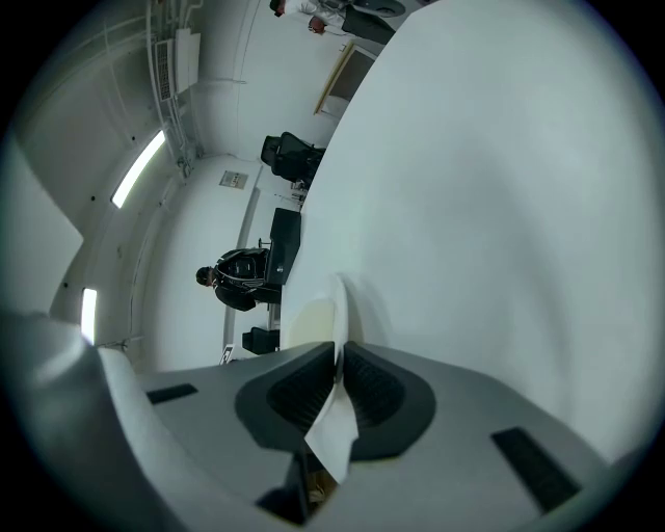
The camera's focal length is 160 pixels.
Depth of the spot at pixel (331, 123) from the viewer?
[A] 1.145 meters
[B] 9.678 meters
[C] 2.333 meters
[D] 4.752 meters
C
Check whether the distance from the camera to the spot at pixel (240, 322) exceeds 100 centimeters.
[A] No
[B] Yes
B
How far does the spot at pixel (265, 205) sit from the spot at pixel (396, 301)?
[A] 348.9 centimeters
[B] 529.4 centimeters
A
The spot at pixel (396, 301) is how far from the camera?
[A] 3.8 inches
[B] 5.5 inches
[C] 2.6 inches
A
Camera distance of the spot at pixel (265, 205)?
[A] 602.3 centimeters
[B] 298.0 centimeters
B
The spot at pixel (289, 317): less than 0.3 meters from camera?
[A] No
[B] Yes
A
